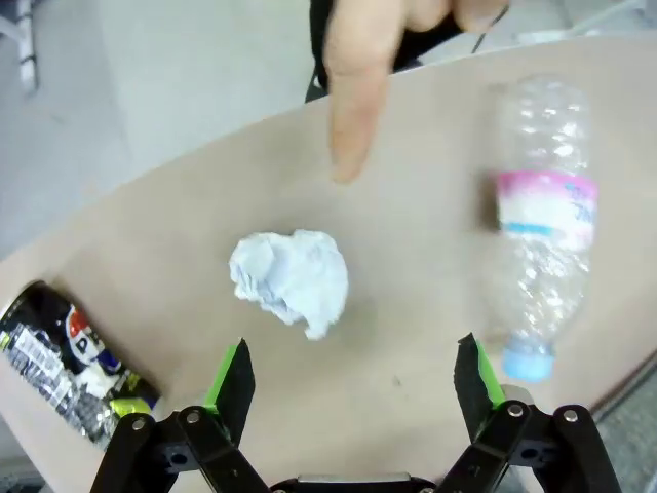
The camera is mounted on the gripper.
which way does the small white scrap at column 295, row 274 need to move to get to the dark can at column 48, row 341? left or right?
left
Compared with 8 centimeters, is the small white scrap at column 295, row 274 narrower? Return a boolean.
true
